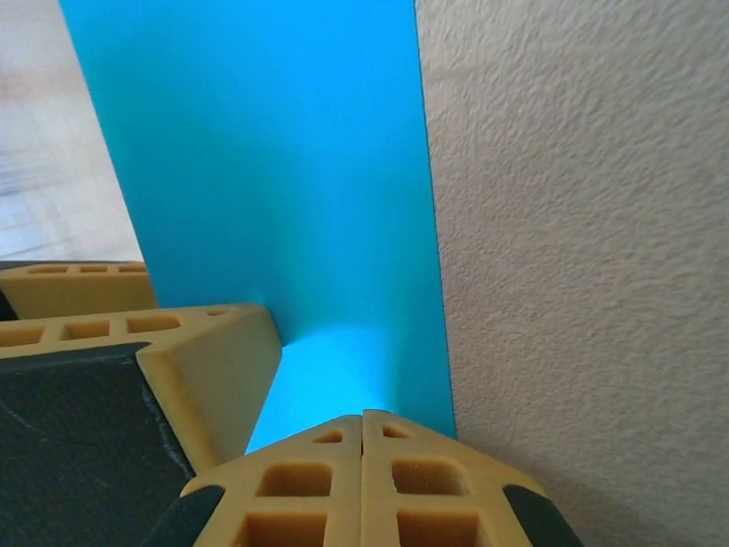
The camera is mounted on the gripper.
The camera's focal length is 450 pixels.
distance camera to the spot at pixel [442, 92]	6.1 centimetres.
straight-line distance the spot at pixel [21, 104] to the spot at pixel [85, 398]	32.9 centimetres.
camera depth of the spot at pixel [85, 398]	7.2 centimetres.
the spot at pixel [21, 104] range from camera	30.5 centimetres.
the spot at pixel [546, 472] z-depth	7.2 centimetres.
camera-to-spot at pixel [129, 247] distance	21.9 centimetres.
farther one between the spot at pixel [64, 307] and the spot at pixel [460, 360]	The spot at pixel [64, 307].
